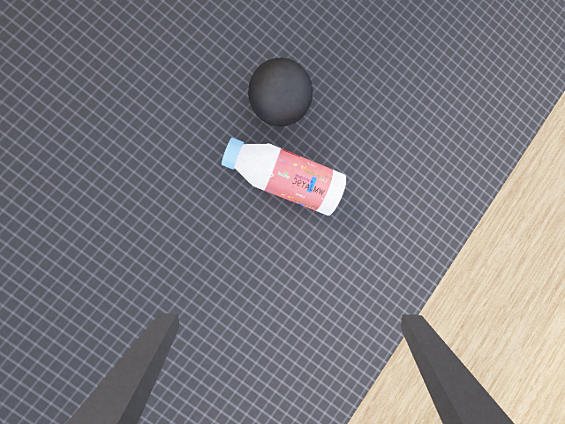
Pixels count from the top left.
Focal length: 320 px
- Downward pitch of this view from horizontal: 81 deg
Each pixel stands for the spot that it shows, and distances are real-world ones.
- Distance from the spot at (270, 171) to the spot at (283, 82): 8 cm
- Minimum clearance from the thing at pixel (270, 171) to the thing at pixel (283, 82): 2 cm
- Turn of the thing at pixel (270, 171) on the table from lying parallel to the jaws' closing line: 21 deg
